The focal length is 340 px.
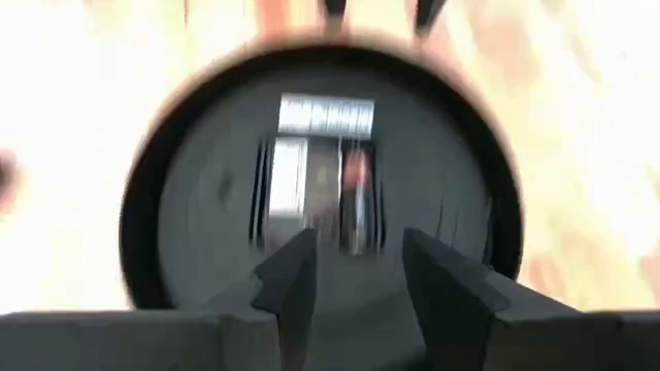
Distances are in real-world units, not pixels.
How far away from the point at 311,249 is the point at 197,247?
0.149 meters

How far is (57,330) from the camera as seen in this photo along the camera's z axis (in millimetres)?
34

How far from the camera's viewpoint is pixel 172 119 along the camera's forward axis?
0.226 m

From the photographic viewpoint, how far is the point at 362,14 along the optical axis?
28.0 centimetres

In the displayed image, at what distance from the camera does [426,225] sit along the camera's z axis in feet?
0.697

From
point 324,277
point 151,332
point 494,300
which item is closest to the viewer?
point 151,332

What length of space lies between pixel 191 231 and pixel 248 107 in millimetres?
96

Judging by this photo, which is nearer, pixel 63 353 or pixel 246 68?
pixel 63 353

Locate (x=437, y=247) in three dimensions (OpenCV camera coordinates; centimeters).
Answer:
(2.8, 1.5, 8.8)

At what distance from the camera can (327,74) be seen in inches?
9.82

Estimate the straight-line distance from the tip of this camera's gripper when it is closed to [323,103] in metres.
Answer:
0.156

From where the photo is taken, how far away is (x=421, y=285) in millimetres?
90

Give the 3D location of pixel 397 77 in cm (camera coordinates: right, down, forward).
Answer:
(4.8, -8.2, 24.5)

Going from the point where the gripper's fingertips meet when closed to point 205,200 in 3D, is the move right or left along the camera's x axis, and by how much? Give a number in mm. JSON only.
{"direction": "left", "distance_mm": 93}

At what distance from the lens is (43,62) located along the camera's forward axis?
26.1 centimetres

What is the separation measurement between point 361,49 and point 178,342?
241mm

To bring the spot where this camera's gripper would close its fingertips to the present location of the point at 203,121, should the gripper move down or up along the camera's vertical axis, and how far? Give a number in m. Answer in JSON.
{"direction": "up", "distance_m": 0.068}

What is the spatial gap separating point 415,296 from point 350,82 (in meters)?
0.188

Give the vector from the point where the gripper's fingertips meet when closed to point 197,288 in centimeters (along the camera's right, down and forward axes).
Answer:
(-9.4, 4.2, 9.6)

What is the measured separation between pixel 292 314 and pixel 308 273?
0.017 metres

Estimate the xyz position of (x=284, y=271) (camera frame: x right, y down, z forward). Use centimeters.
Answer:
(-1.1, 1.8, 7.3)

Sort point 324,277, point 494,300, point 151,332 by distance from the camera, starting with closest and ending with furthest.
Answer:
point 151,332, point 494,300, point 324,277

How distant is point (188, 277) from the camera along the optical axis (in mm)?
208

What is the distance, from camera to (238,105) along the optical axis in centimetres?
24.4

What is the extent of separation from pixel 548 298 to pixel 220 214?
0.191m

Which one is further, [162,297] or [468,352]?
[162,297]

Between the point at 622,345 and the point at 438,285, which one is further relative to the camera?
the point at 438,285
